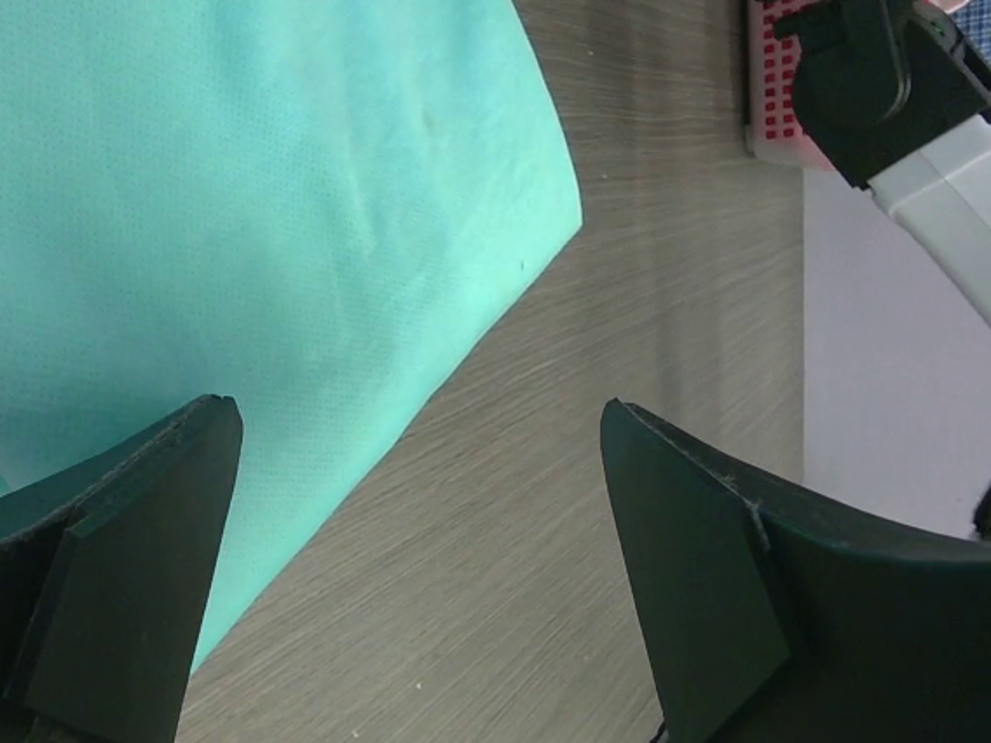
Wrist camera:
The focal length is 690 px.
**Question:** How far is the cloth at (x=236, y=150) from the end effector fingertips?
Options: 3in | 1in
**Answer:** 3in

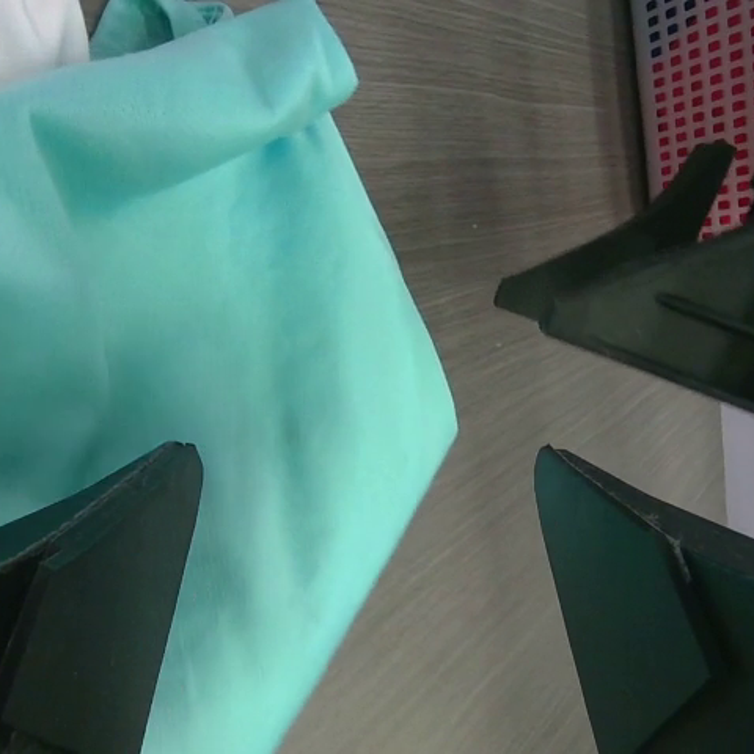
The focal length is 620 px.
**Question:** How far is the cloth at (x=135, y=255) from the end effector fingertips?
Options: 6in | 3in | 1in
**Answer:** 3in

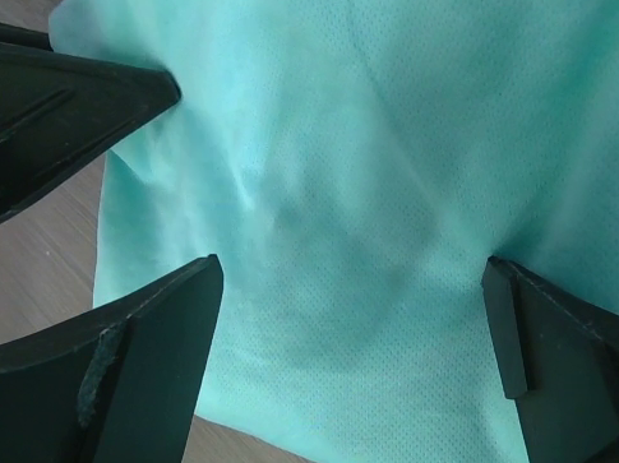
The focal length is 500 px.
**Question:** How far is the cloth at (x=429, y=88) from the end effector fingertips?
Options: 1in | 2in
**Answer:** 2in

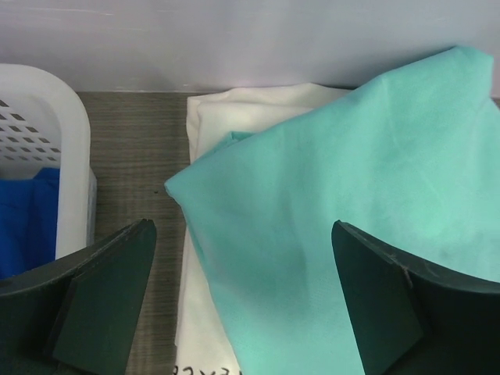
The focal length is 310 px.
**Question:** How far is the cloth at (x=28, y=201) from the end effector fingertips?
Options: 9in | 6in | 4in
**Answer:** 6in

